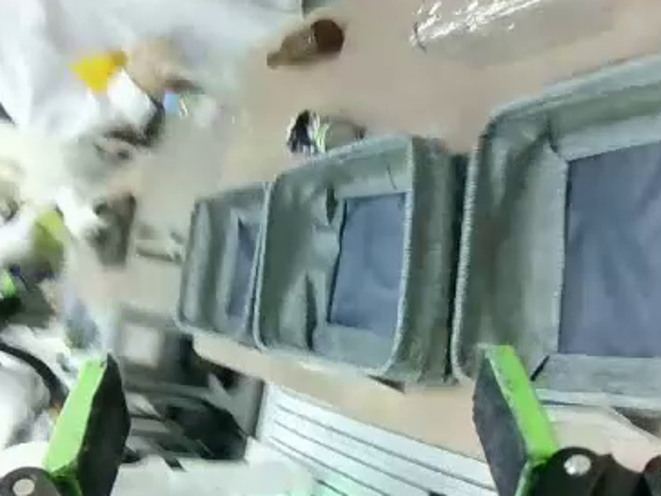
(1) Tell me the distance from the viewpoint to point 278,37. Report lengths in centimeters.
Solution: Around 116.7 centimeters.
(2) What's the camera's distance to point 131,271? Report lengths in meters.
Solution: Around 2.194 meters.
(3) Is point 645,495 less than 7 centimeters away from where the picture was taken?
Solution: Nope.
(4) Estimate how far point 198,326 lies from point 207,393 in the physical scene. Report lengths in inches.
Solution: Around 65.7 inches.
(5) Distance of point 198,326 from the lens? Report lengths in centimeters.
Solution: Around 100.9 centimeters.
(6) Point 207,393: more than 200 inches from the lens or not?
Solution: Nope.
